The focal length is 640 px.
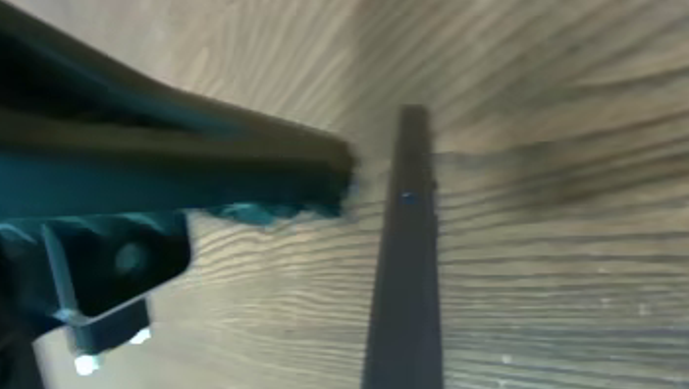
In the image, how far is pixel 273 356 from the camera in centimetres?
42.4

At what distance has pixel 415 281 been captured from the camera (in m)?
0.101

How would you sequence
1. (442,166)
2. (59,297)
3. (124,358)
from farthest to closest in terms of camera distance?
(124,358) > (442,166) > (59,297)

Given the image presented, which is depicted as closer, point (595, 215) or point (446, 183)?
point (595, 215)

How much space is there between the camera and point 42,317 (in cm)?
15.9

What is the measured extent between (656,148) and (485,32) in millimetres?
74

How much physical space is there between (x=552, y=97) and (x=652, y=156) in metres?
0.038

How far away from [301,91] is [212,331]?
0.277m

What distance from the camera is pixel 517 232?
0.209 meters

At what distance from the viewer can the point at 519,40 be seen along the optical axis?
198 millimetres

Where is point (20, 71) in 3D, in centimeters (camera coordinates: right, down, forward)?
(-4.9, -1.9, 10.5)

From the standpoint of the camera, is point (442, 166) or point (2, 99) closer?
point (2, 99)

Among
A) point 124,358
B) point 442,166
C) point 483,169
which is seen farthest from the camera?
point 124,358

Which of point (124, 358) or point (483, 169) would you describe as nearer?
point (483, 169)

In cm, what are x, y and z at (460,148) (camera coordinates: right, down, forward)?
(4.2, -1.7, 23.0)

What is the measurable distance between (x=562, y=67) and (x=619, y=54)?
0.020 m

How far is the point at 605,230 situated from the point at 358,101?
0.139m

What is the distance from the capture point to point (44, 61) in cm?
10.3

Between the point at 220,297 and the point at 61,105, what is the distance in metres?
0.411

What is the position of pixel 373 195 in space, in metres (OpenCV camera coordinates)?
(0.014, 0.001, 0.285)

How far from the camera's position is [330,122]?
31.2 cm

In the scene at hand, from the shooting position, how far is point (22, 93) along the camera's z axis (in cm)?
10.6

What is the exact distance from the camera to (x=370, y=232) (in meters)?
0.293
